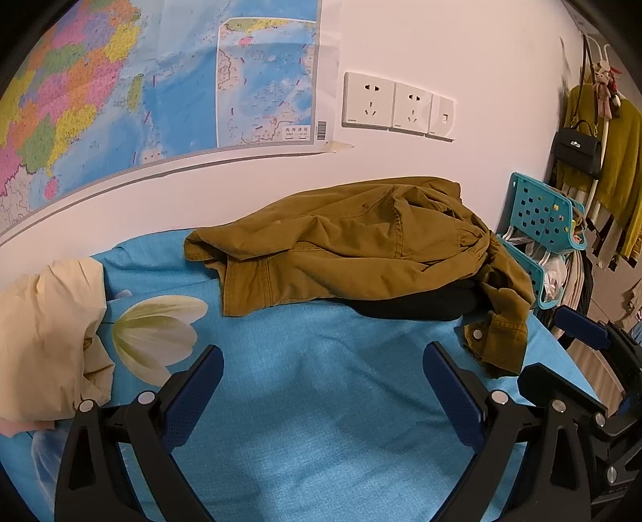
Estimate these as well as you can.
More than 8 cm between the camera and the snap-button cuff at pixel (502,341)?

yes

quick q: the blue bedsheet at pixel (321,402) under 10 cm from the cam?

no

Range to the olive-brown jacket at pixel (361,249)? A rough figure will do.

Approximately 20 cm.

